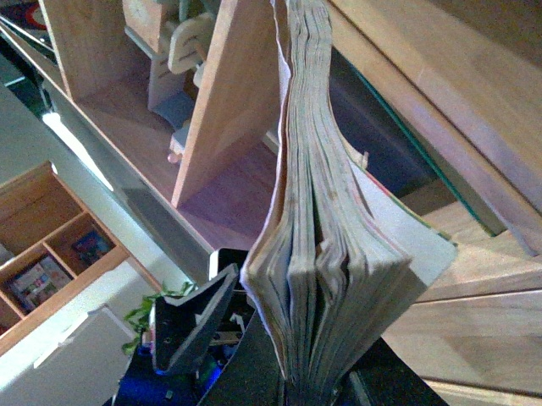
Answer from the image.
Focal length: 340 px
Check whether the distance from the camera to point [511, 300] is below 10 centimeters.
Nope.

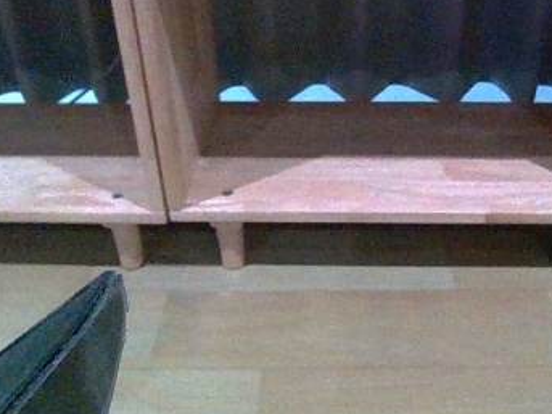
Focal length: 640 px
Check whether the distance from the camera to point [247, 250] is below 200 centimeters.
Yep.

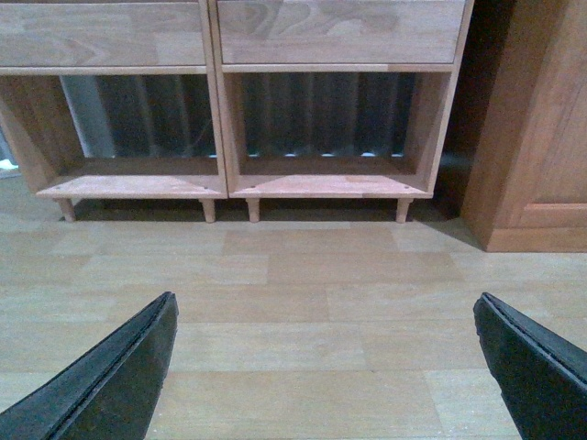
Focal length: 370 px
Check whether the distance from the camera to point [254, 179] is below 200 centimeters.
Yep.

